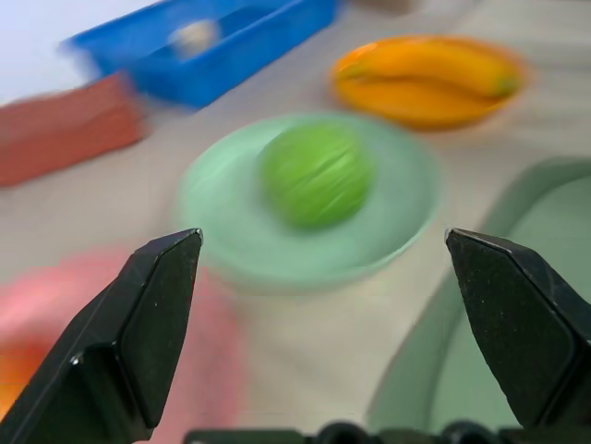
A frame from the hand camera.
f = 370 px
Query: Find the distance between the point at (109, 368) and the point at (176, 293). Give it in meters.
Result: 0.024
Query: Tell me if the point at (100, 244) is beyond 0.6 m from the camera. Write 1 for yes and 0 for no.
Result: 0
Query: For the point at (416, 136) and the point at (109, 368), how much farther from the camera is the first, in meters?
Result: 0.272
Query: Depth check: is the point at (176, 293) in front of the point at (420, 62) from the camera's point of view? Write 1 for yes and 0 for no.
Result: 1
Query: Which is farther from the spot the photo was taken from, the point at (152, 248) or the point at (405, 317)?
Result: point at (405, 317)
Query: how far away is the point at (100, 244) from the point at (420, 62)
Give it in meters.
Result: 0.382
